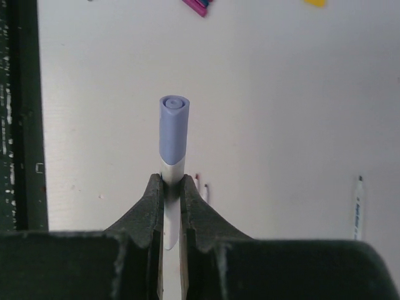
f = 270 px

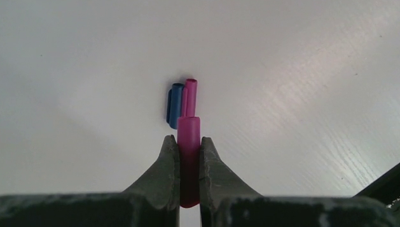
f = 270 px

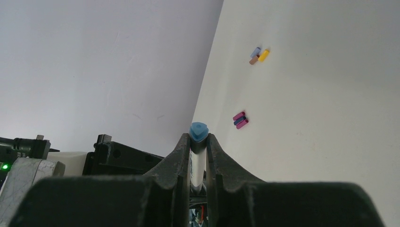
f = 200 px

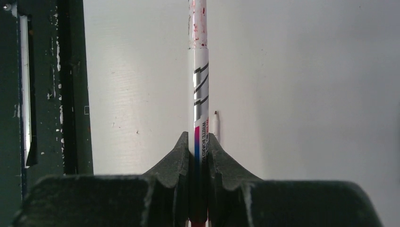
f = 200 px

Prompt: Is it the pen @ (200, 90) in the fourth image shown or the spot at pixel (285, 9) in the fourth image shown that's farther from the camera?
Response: The more distant is the spot at pixel (285, 9) in the fourth image shown.

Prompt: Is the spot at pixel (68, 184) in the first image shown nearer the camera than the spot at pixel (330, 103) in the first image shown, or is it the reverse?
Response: The spot at pixel (68, 184) in the first image shown is nearer.

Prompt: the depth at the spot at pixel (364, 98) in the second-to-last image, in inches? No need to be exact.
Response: About 11 inches.

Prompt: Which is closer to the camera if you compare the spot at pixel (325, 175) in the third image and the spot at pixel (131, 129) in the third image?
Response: Should be the spot at pixel (325, 175) in the third image.

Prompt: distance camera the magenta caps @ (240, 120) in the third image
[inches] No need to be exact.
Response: Approximately 21 inches.

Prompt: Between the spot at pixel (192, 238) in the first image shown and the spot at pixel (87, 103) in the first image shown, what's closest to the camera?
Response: It looks like the spot at pixel (192, 238) in the first image shown is nearer.

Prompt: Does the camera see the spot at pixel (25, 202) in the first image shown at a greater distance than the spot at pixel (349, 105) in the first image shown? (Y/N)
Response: N

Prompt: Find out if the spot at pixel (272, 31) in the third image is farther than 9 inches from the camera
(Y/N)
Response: Y

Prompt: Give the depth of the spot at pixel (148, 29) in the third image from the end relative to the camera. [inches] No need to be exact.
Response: Close to 9 inches.

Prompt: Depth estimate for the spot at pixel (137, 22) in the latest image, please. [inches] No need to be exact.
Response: I'd say 12 inches.

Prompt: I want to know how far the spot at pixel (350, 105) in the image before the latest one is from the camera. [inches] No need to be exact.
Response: 12 inches from the camera.

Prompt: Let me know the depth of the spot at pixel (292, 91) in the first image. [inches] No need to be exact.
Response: It's about 16 inches away.

